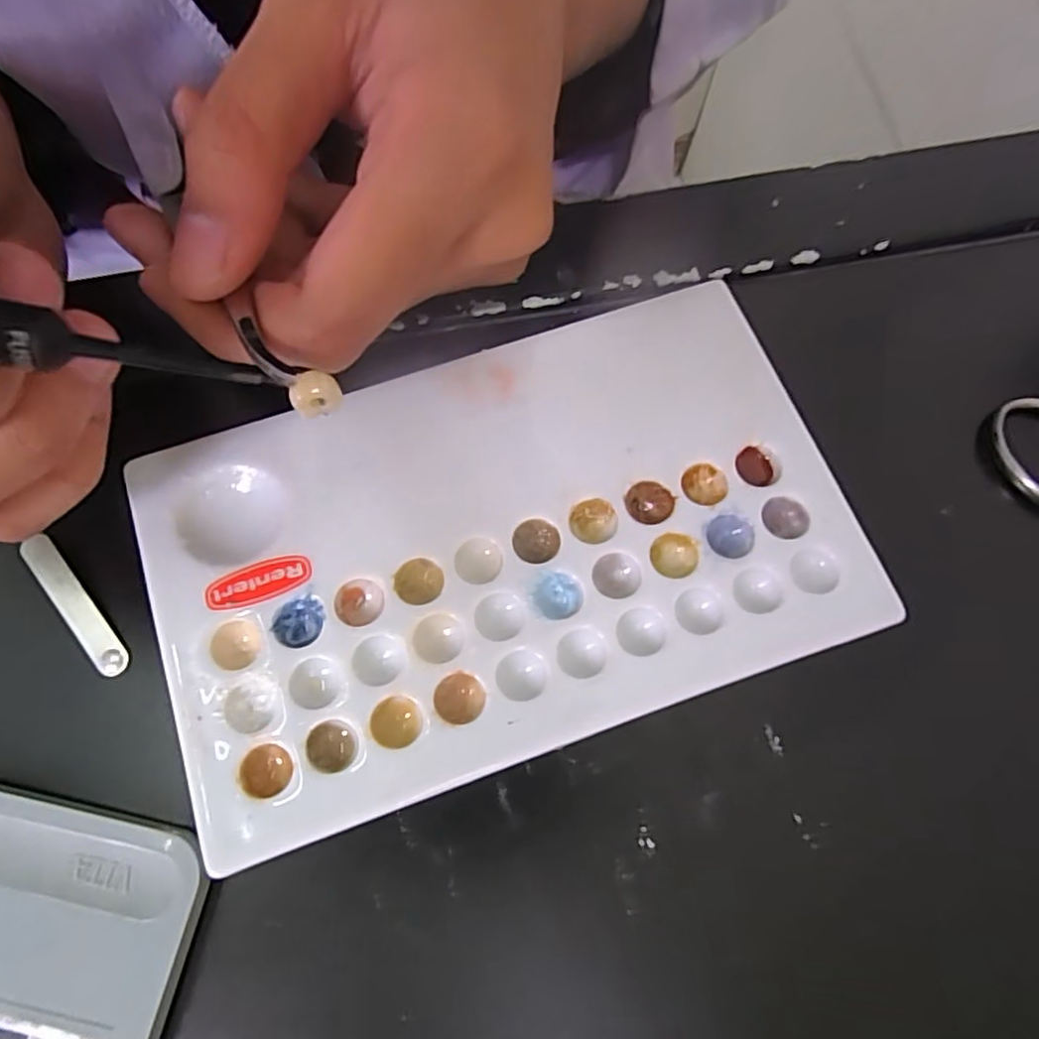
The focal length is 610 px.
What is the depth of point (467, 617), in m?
0.135
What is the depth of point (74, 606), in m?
0.139
